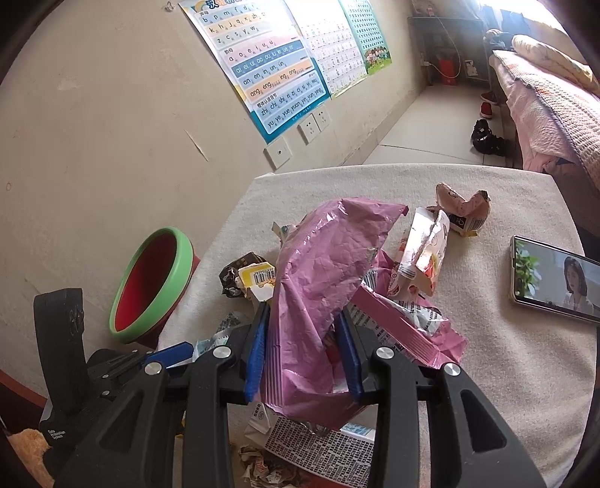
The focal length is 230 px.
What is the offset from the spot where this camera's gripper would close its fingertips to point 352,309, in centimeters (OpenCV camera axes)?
(3.5, 0.3, 2.6)

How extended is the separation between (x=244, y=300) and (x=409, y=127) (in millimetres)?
1405

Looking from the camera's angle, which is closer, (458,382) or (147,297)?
(458,382)

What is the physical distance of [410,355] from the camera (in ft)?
0.414

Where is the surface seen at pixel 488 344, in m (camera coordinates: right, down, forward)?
(0.154, 0.075, 0.131)

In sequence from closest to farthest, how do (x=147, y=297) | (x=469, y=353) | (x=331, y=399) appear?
(x=331, y=399) → (x=469, y=353) → (x=147, y=297)

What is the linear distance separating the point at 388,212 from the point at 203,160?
585mm

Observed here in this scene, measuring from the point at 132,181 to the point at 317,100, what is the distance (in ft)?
2.326

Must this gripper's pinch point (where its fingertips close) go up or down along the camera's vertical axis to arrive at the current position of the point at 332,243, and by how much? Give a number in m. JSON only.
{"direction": "up", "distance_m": 0.041}

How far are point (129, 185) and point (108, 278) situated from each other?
24.8cm

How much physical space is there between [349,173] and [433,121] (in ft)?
4.210

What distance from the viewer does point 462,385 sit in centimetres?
5.3

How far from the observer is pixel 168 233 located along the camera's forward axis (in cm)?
39.9

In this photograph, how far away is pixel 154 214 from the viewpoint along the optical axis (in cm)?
50.1

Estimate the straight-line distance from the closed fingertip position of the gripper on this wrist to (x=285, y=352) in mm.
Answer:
35

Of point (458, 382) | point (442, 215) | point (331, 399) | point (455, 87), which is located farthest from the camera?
point (455, 87)

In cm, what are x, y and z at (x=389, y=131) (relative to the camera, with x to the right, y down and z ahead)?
(53.5, -73.5, 117.5)

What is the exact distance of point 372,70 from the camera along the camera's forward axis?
914 mm

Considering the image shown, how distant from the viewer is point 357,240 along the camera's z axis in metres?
0.111

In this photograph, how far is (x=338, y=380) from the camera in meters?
0.095

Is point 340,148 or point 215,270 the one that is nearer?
point 215,270

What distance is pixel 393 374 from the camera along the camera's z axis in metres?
0.063

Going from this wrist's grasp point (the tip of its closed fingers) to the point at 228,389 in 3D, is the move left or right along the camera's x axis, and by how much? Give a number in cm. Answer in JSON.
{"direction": "left", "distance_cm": 2.4}

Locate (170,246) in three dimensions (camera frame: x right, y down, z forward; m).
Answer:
(-0.271, -0.015, 0.424)

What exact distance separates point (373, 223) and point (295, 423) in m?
0.131

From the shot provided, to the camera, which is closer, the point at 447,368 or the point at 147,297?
the point at 447,368

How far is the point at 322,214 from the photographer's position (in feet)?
0.387
